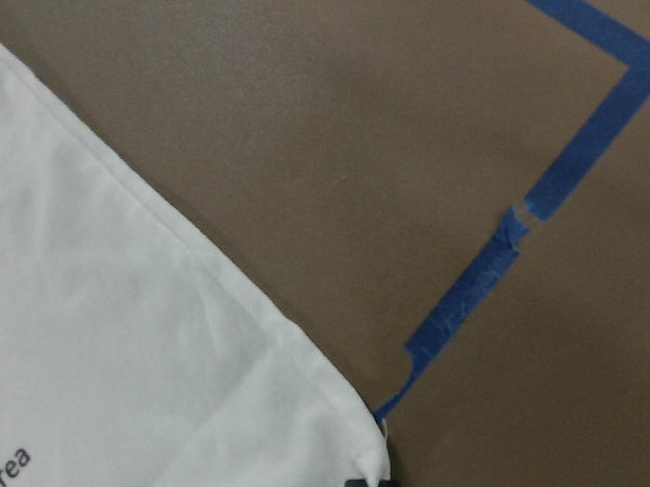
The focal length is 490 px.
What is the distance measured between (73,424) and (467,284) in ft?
0.495

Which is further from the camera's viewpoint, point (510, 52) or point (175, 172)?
point (175, 172)

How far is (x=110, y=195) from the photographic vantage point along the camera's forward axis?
18.6cm

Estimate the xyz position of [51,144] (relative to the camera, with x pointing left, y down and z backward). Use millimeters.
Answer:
(107, -39, -193)

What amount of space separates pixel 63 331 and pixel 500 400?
15.8 cm

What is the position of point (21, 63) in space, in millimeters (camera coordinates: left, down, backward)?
(123, -73, -200)

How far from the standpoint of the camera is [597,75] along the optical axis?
0.155 meters

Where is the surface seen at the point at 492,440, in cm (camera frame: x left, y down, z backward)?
(-5.2, 6.2, -15.3)

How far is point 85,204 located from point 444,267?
13.5 cm

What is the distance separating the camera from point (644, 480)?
14.4 cm

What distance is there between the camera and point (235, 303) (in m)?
0.172

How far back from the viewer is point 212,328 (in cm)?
17.3

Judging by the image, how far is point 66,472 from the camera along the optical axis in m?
0.181

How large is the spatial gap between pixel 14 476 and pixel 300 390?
0.384 ft

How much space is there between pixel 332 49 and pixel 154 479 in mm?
164

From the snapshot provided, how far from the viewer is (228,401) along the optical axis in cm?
17.0

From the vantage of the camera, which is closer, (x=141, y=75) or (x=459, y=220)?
(x=459, y=220)

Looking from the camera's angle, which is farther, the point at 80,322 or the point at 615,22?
the point at 80,322

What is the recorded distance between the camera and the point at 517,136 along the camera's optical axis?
158 mm

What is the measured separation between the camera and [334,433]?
6.31 inches

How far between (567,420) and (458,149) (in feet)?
0.301
